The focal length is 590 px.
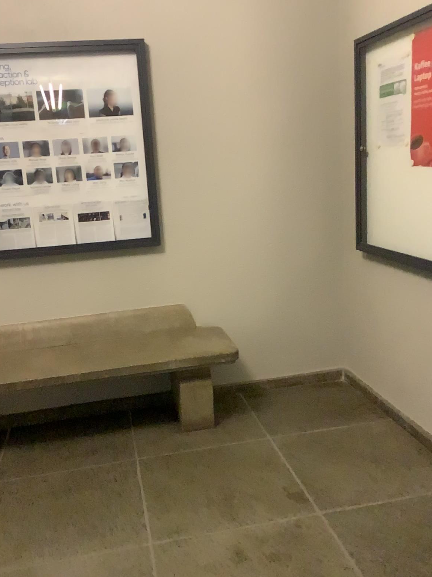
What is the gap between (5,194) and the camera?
3.16 metres

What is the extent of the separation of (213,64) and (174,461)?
6.99 feet

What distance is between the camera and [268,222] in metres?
3.50

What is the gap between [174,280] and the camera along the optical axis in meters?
3.46

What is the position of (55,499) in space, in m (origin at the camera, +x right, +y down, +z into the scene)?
(-0.71, 0.93, 2.60)

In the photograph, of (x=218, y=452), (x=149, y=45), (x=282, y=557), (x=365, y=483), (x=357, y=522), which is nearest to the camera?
(x=282, y=557)

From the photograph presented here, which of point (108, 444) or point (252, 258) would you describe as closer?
point (108, 444)

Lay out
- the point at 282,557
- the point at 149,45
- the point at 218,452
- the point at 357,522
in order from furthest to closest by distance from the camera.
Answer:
the point at 149,45 → the point at 218,452 → the point at 357,522 → the point at 282,557

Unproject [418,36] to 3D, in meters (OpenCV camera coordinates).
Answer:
(0.89, -1.11, 2.58)

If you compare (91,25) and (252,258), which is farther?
(252,258)

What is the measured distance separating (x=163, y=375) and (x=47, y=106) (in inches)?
63.0

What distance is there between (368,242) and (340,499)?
145 centimetres

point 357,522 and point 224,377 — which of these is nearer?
point 357,522

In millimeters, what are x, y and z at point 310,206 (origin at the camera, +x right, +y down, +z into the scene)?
(567, -496, 3536)

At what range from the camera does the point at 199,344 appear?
3.23 meters

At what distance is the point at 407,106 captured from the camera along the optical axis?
2739 millimetres

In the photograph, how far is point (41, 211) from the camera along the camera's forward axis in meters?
3.21

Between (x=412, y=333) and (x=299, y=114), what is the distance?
1.41 meters

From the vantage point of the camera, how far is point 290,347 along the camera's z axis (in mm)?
3692

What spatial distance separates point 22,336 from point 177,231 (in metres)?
1.07

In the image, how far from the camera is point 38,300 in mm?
3320

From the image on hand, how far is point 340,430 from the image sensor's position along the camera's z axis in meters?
3.09

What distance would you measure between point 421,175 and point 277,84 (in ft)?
3.58
